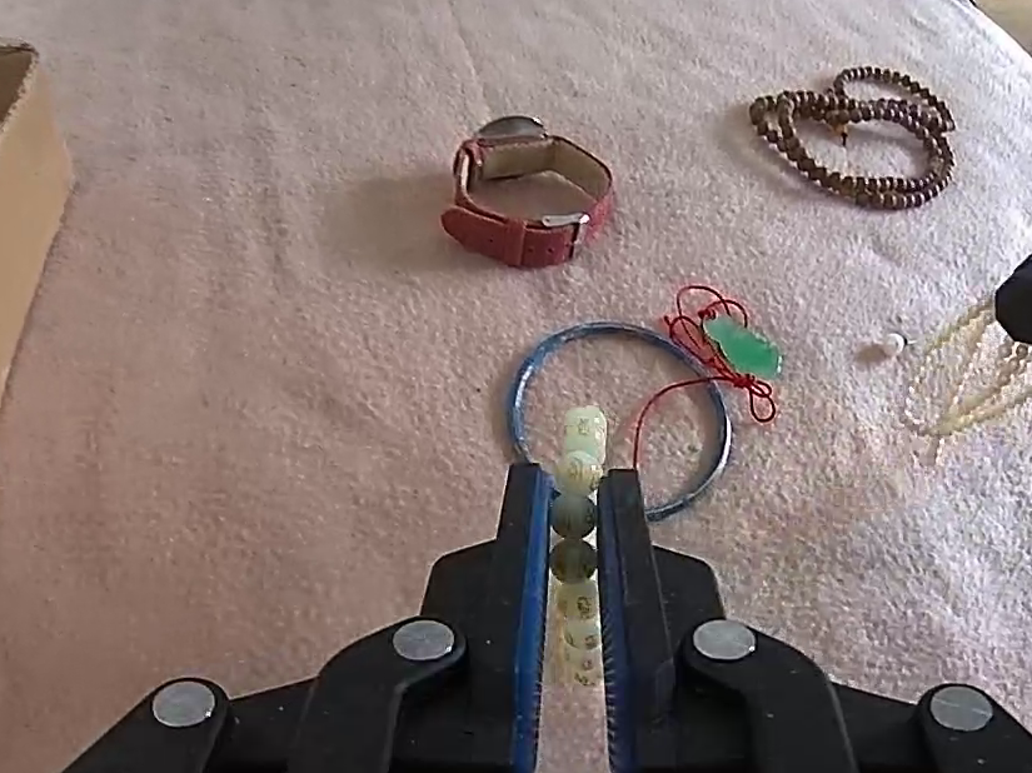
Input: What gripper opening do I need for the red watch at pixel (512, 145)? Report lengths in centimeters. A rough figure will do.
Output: 6 cm
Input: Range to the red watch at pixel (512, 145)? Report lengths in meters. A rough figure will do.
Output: 0.29 m
